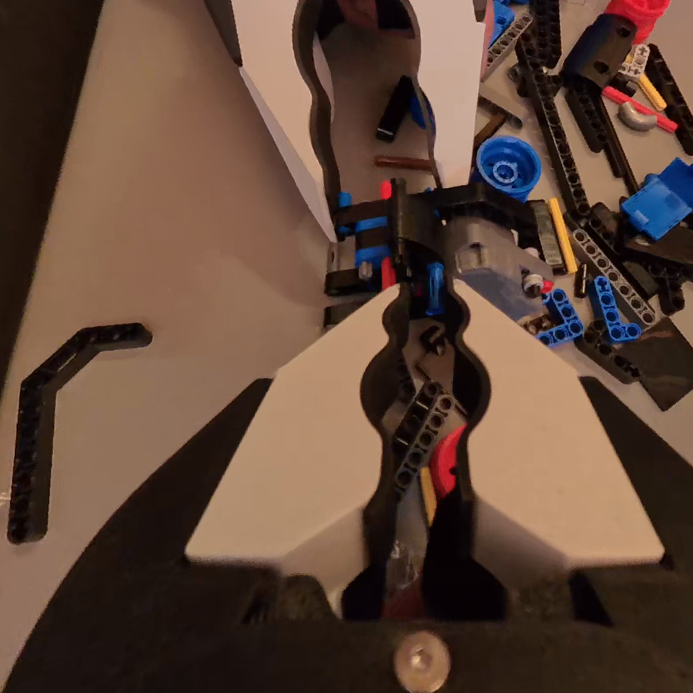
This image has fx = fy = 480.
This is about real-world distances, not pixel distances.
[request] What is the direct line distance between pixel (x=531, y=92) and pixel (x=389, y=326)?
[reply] 18.7 cm
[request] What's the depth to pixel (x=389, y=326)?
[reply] 11.4 cm
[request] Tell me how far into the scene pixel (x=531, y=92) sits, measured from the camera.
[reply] 22.6 cm
